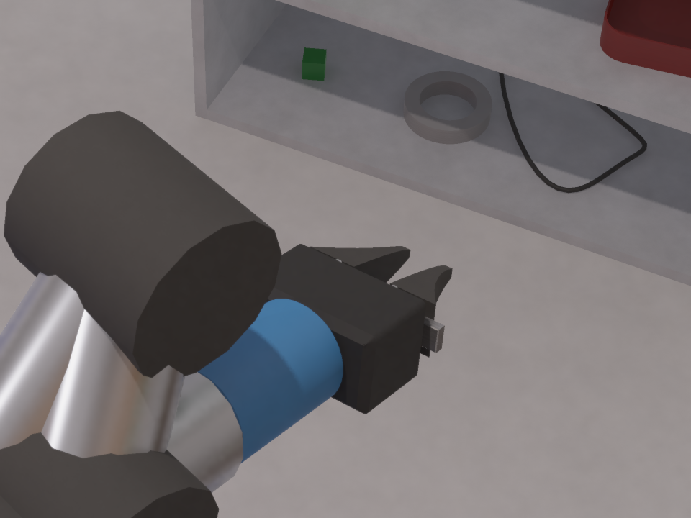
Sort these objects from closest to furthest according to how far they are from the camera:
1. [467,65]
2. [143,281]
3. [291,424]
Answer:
[143,281] → [291,424] → [467,65]

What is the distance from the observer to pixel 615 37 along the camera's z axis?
203.6cm

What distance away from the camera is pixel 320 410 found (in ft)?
6.623

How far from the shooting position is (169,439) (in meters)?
0.737

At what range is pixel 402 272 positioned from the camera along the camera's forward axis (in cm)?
216.6

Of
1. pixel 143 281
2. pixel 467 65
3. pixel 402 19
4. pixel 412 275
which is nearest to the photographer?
pixel 143 281

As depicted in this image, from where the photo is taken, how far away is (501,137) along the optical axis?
2309 millimetres

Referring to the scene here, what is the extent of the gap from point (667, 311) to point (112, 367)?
1.518m

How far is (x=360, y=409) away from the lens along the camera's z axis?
2.738 feet

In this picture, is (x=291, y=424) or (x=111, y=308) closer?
(x=111, y=308)

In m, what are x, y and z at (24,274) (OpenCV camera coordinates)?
(-0.390, 0.019, 2.142)

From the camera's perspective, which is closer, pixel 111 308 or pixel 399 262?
pixel 111 308

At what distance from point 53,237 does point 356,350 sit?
0.580ft

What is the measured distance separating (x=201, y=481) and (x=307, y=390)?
0.255 feet

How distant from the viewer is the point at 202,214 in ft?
2.246

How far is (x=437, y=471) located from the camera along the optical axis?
6.453 feet

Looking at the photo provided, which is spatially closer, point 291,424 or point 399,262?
point 291,424

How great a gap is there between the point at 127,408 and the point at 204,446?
0.057m

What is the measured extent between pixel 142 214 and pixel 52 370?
7.6 centimetres

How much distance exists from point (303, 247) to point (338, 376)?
3.23 inches

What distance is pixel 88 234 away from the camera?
0.690m

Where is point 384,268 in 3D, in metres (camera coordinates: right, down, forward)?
(0.020, 0.005, 0.905)

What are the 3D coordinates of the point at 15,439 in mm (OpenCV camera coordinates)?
(-133, 73, 710)
